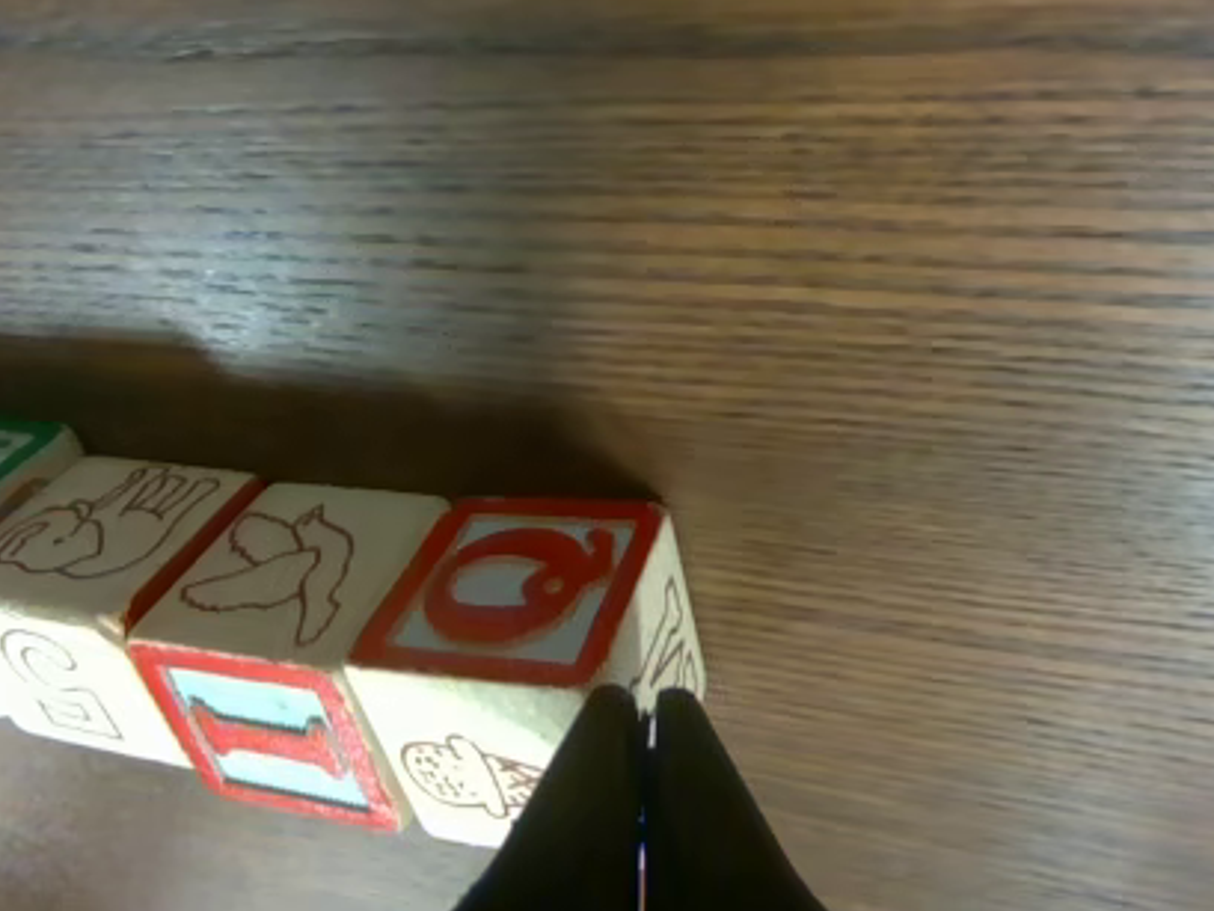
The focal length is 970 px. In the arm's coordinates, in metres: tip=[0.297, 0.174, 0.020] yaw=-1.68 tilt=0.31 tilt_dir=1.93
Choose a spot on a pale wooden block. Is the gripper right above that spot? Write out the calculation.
Pale wooden block: at (241, 639)
Spot straight below the gripper: (685, 599)
Gap right in the image ~ -0.046 m
Gap up in the image ~ -0.001 m
Image right, in the arm's axes = (cos(yaw), sin(yaw)) = (cos(-1.68), sin(-1.68)) = (-0.109, -0.994)
Image up, in the arm's axes = (-sin(yaw), cos(yaw)) = (0.994, -0.109)
Move = gap right * image right + gap up * image up = -0.046 * (-0.109, -0.994) + (-0.001) * (0.994, -0.109) = (0.004, 0.046) m
Goal = tip + move = (0.297, 0.174) + (0.004, 0.046) = (0.301, 0.220) m
Length of the move = sqrt(0.004**2 + 0.046**2) = 0.046 m
Lined up (within 0.02 m)? 0.046 >= 0.02, so no
